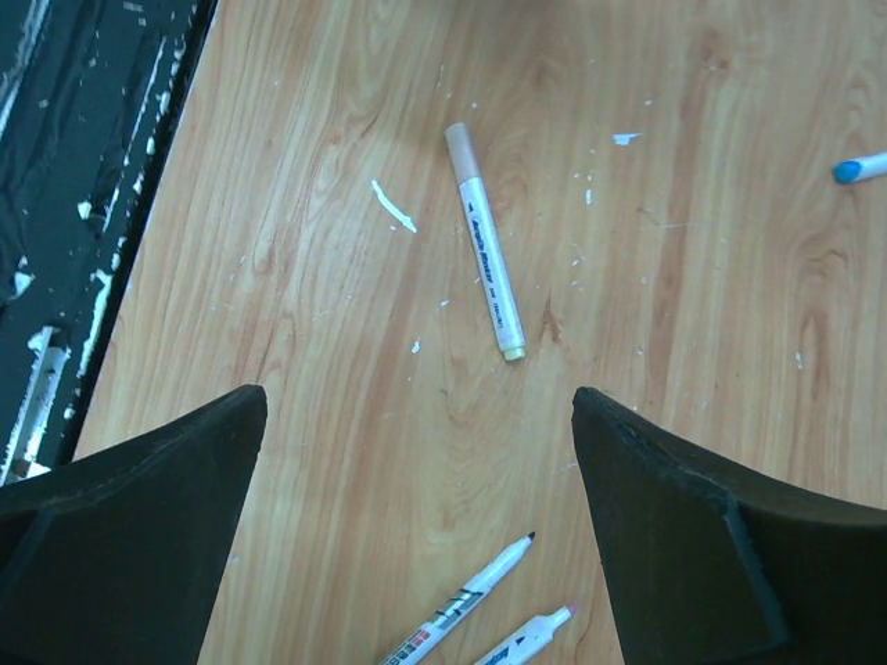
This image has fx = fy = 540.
Which way is the pen near <491, 262>, left or right of the gripper jaws? Right
can u tell if the blue-capped marker near <857, 169> is left or right of gripper Right
What's the z-distance of the blue-capped marker near <857, 169> from the camera, in mm? Roughly 314 mm
How far must you still advance to be level with the pen near <491, 262>, in mm? Roughly 121 mm
